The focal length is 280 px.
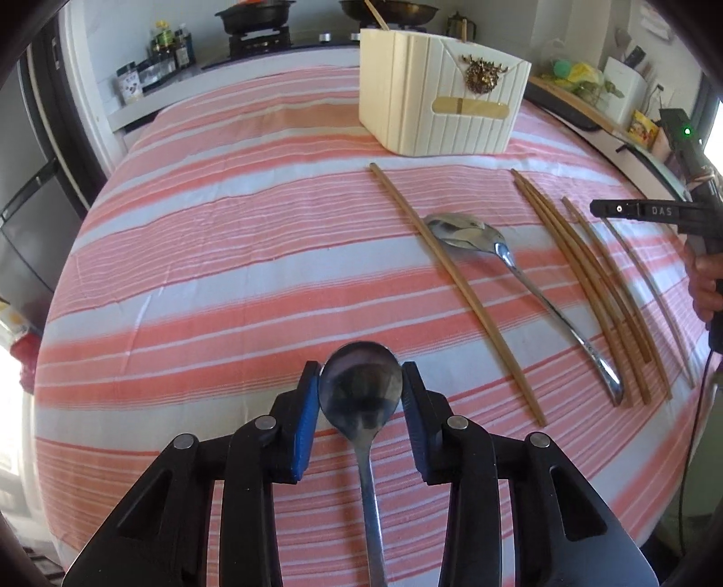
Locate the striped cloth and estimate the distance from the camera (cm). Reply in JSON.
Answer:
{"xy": [225, 270], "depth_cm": 16.4}

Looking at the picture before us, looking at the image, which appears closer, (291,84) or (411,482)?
(411,482)

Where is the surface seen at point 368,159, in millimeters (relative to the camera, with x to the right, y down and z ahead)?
(8, -129, 236)

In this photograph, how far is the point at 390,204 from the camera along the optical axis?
7.90 inches

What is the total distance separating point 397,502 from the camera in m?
0.099

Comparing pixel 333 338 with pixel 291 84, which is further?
pixel 291 84

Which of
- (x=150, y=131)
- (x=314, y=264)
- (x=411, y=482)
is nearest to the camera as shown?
(x=411, y=482)

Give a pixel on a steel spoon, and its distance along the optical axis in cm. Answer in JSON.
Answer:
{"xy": [361, 402], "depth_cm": 10.0}

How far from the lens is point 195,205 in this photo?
0.201m

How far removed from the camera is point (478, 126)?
0.227 m

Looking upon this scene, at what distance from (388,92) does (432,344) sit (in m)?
0.224

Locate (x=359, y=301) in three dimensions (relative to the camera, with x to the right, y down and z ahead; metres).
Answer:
(0.000, 0.001, 0.155)

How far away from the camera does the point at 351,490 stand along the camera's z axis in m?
0.102

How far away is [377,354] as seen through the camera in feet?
0.370

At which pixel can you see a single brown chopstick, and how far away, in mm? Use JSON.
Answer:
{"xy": [468, 293], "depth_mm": 158}

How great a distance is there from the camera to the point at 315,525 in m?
0.091

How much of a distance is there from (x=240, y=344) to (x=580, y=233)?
29.8 cm

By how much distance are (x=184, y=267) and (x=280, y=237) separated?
0.238 feet

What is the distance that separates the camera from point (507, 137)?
246 mm

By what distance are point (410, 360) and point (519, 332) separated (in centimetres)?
7.1
